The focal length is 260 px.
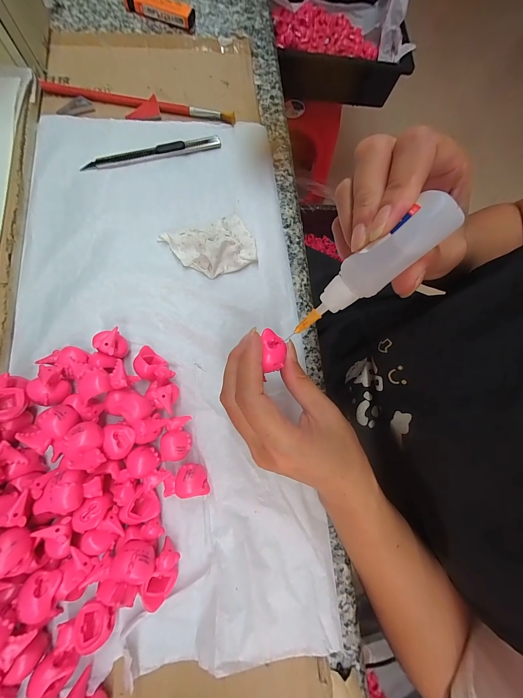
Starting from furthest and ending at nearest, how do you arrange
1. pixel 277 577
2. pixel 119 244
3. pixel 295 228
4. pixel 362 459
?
pixel 295 228 > pixel 119 244 > pixel 277 577 > pixel 362 459

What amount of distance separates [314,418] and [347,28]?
3.086 feet

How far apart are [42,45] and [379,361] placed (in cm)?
47.3

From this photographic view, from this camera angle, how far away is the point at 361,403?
10.36 inches

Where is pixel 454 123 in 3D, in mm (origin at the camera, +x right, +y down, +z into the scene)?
(953, -1113, 1306)

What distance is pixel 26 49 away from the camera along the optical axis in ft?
0.833

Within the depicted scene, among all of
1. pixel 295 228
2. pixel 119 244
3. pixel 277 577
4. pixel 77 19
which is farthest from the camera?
pixel 77 19

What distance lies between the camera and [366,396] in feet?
0.857

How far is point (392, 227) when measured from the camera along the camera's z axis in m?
0.119

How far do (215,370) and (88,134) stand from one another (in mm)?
267

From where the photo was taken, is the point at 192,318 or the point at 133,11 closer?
the point at 192,318

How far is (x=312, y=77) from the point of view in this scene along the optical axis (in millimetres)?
574

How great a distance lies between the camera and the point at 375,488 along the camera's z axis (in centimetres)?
17.7

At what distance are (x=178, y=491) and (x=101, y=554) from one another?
6.2 cm

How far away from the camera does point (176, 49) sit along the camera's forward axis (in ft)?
0.999

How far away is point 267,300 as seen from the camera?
0.245m

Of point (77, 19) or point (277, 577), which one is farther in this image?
point (77, 19)

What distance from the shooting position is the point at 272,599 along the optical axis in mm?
191

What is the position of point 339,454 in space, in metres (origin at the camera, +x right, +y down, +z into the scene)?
(0.046, 0.062, 0.156)

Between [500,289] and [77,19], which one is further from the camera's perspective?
[77,19]

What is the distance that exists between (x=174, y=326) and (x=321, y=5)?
3.023ft

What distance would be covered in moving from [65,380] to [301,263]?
231 mm

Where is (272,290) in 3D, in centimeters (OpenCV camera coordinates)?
(1.0, -5.5, 24.9)
